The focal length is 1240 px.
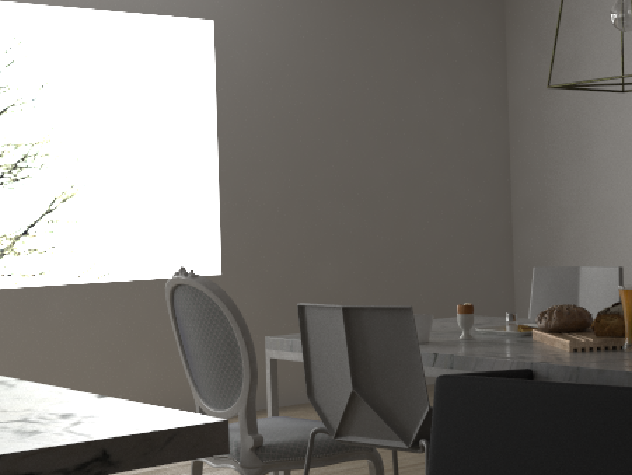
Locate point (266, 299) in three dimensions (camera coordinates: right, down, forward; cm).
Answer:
(-24, 31, 636)

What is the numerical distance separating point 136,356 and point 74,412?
4.51 m

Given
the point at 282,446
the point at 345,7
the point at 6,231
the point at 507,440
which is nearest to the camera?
the point at 507,440

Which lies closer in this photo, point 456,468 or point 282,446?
point 456,468

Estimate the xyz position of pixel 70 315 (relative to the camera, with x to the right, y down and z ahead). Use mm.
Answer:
(-1099, 352, 5761)

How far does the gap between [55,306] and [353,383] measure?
10.1 feet

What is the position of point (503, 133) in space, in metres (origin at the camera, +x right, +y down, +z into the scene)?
(1.12, -0.62, 7.33)

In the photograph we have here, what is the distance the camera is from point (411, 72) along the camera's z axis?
22.7 ft

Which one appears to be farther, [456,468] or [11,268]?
[11,268]

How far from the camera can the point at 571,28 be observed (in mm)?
6920

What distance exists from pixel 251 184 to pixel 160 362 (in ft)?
3.27

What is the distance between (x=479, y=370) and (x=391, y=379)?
34 centimetres

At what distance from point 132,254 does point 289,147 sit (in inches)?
37.7

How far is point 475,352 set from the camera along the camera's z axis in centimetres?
322

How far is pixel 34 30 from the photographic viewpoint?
610 cm

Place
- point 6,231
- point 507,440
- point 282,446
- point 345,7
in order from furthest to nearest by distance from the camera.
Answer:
point 345,7 > point 6,231 > point 282,446 > point 507,440

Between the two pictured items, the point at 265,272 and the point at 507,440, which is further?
the point at 265,272

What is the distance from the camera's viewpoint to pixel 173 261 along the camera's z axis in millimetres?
6520

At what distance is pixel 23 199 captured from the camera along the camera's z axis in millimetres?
6065

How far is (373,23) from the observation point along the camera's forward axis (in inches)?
267

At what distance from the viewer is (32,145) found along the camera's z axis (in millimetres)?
6096

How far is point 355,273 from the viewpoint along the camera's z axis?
21.9 ft

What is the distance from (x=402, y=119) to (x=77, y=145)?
5.85 ft
